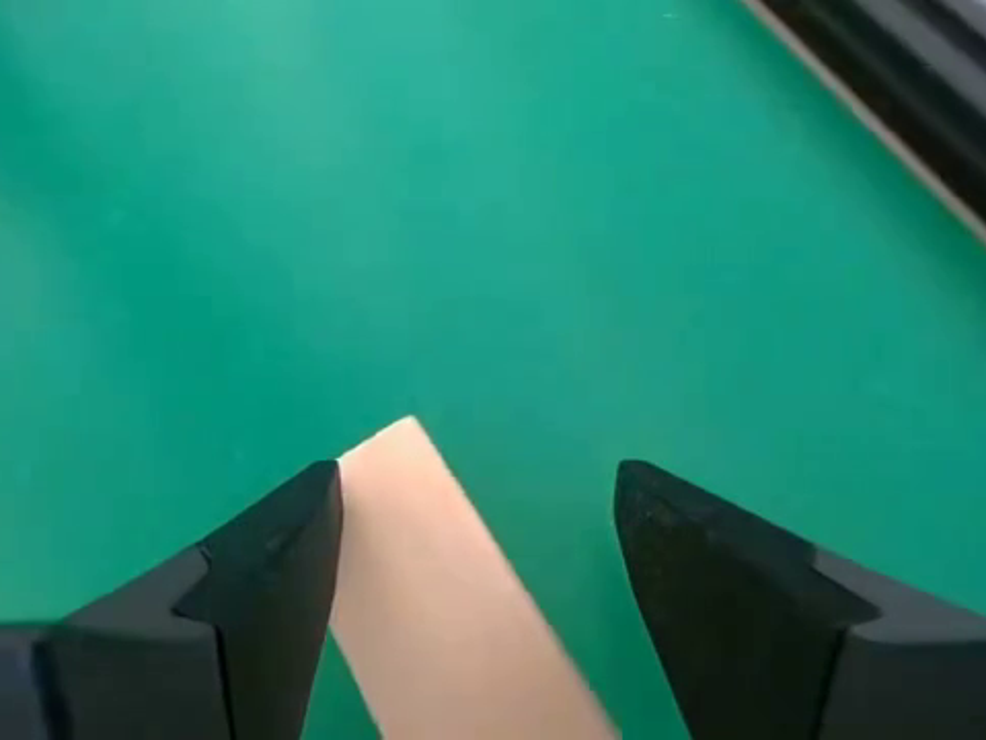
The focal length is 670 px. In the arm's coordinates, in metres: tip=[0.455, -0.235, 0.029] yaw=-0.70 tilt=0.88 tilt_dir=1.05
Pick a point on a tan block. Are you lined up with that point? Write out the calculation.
Tan block: pixel (450, 586)
Spot straight below the gripper: (488, 521)
Gap right in the image ≈ -0.007 m
Gap up in the image ≈ -0.011 m
Image right, in the arm's axes = (cos(yaw), sin(yaw)) = (cos(-0.70), sin(-0.70)) = (0.765, -0.644)
Image up, in the arm's axes = (-sin(yaw), cos(yaw)) = (0.644, 0.765)
Move = gap right * image right + gap up * image up = -0.007 * (0.765, -0.644) + (-0.011) * (0.644, 0.765) = (-0.012, -0.004) m
New position = tip + move = (0.455, -0.235) + (-0.012, -0.004) = (0.443, -0.239) m
Length of the move = sqrt((-0.012)^2 + (-0.004)^2) = 0.013 m
Lined up (within 0.02 m)? 0.013 < 0.02, so yes
